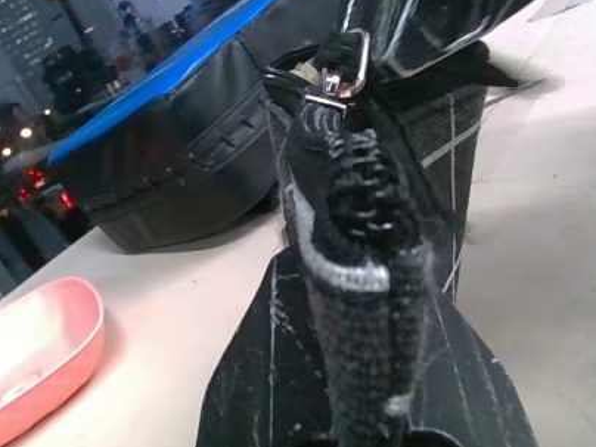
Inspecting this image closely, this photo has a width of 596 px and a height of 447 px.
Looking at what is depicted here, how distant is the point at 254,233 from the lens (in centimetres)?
45.2

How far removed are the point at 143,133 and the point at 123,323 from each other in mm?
139

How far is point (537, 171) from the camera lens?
1.089 ft

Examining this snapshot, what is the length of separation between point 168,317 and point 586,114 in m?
0.301

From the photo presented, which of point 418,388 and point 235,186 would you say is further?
point 235,186

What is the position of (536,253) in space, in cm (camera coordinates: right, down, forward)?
(10.9, 1.4, 26.8)

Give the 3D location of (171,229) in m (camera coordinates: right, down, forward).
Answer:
(-0.103, 0.005, 0.474)

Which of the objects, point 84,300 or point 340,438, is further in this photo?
point 84,300

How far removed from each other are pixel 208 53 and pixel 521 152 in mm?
222

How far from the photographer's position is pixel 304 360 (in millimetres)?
67

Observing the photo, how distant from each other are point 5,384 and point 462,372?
0.396 meters

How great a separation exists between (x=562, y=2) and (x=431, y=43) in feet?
2.011

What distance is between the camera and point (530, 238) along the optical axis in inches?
11.01

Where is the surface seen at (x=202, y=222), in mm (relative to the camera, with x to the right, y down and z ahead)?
(-74, -1, 450)

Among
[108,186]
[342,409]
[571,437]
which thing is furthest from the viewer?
[108,186]

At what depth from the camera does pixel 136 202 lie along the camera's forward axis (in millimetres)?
469

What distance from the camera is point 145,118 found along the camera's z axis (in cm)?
40.2

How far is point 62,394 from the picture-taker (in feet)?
1.113

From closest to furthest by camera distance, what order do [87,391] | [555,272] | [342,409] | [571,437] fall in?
[342,409] → [571,437] → [555,272] → [87,391]

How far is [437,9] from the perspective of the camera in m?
0.084

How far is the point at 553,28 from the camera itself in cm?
54.3

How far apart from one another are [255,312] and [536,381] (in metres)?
0.165

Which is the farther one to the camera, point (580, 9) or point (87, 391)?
point (580, 9)
